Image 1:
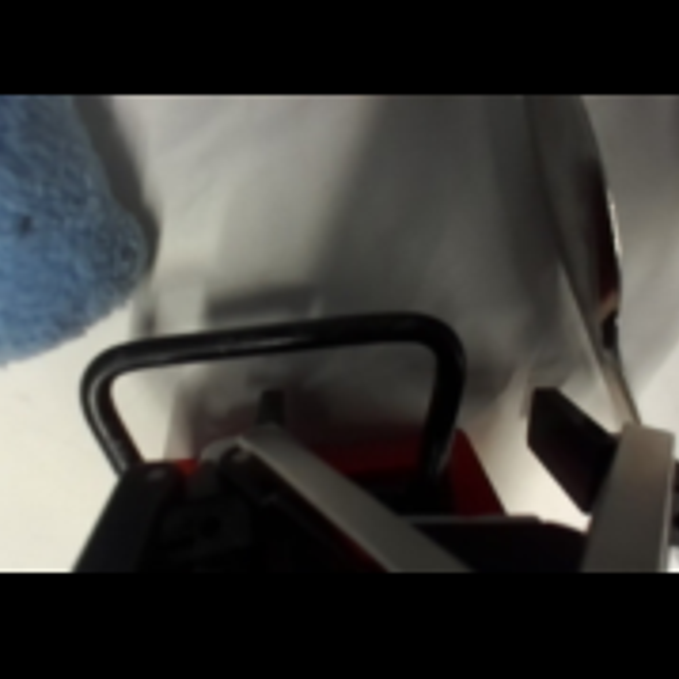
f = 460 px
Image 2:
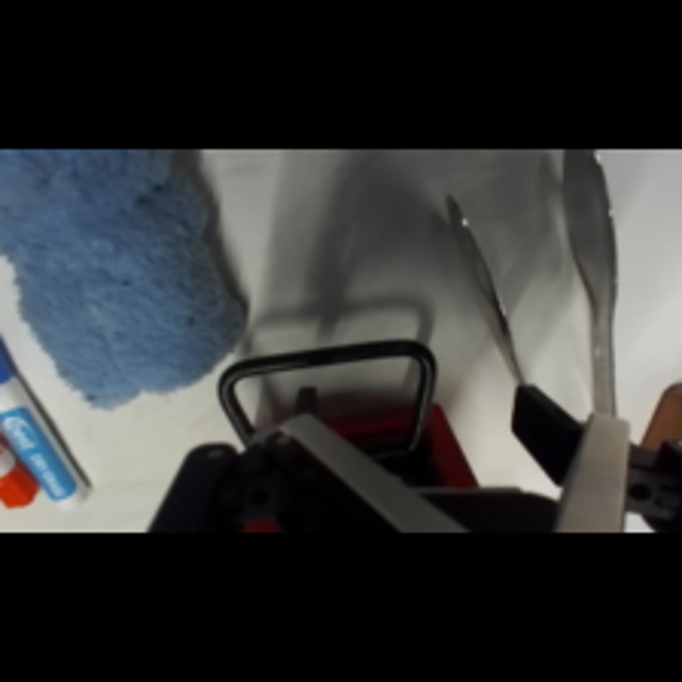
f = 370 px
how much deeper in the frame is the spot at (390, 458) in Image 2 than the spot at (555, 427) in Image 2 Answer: 7.1 cm farther.
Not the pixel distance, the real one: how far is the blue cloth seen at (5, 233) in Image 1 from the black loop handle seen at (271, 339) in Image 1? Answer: About 5.9 cm.
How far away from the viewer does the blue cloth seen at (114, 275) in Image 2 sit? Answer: Depth: 12.7 cm.
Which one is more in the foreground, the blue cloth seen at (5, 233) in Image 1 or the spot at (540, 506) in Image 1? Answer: It's the blue cloth seen at (5, 233) in Image 1.
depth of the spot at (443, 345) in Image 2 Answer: I'd estimate 20.4 cm.
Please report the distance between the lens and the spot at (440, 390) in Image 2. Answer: I'd say 22.0 cm.
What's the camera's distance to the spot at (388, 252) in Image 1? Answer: It's roughly 13.9 cm from the lens.
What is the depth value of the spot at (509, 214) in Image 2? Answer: It's roughly 17.1 cm from the lens.
